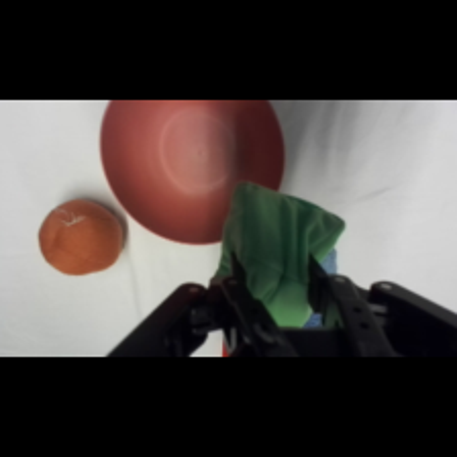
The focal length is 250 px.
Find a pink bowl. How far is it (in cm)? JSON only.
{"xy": [176, 168], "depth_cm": 29.2}
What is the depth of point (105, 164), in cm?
24.0
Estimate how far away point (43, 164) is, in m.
0.304
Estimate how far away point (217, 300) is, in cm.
11.2
